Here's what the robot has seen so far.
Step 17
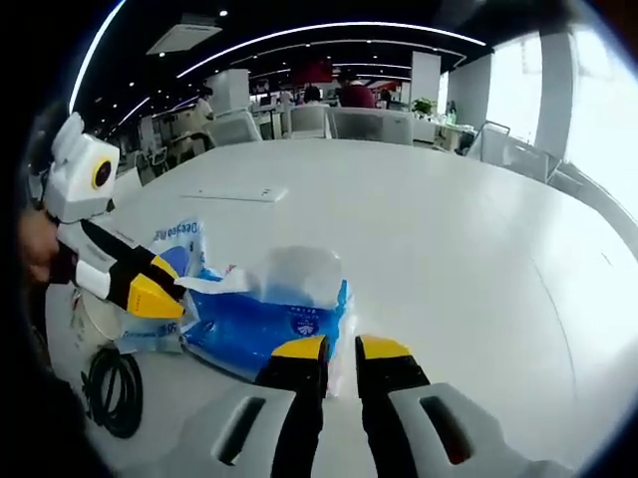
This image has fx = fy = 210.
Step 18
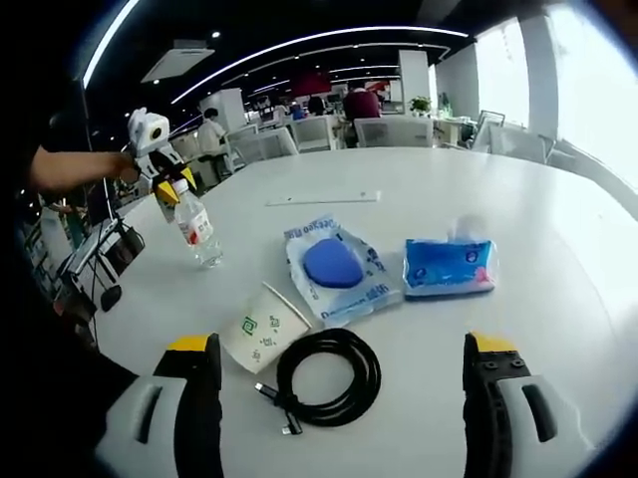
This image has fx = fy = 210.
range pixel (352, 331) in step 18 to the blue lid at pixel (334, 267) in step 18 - 11.0 centimeters.
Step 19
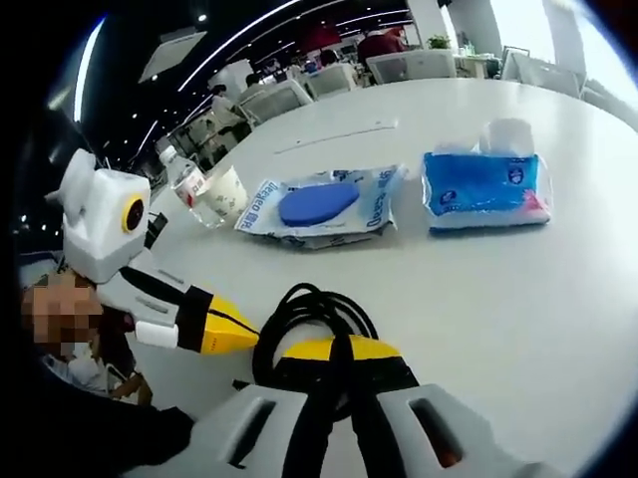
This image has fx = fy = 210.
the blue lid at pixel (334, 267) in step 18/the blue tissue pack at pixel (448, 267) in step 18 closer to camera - The blue tissue pack.
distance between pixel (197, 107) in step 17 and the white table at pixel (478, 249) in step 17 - 428.3 centimeters.
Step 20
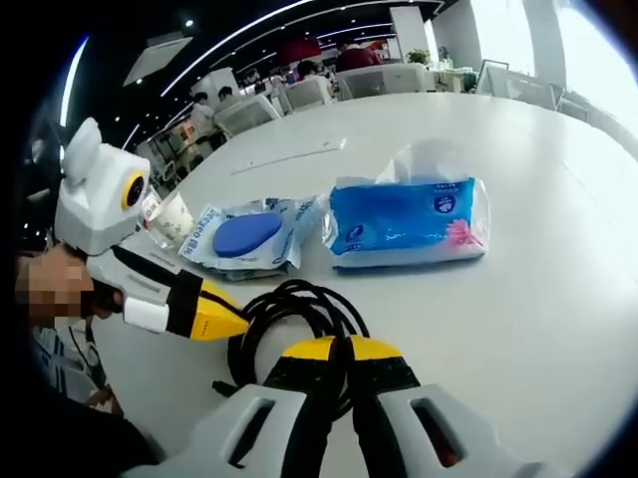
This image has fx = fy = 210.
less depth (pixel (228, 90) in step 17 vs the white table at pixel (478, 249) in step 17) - The white table at pixel (478, 249) in step 17.
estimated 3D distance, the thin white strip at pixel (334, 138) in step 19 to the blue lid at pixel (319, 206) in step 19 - 26.3 centimeters.
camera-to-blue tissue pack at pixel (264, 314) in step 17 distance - 14.5 centimeters.
